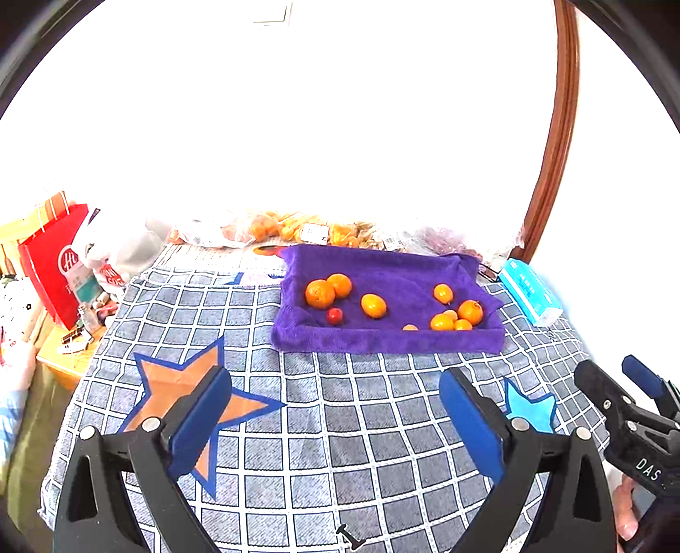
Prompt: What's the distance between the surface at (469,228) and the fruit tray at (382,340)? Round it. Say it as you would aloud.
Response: thirty-three centimetres

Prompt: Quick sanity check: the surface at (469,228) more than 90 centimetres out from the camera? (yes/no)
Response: no

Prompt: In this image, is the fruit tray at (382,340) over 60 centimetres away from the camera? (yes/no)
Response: no

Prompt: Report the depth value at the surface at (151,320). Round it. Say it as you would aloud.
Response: thirty-one centimetres

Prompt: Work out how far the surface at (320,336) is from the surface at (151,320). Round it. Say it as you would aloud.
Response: twenty-five centimetres

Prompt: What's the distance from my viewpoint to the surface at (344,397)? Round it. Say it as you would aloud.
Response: twenty-eight centimetres

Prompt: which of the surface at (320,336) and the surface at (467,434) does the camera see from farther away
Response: the surface at (320,336)

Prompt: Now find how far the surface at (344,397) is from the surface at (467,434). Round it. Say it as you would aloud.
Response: twenty-one centimetres

